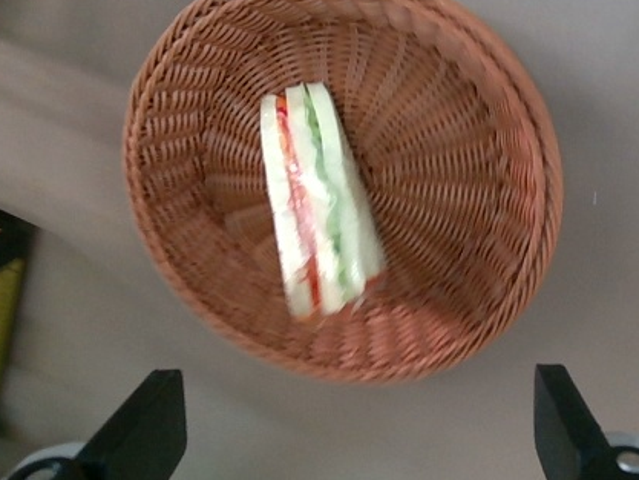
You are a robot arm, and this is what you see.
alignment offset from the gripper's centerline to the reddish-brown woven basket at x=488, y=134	74 mm right and 27 mm up.
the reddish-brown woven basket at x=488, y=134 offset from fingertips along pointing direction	249 mm.
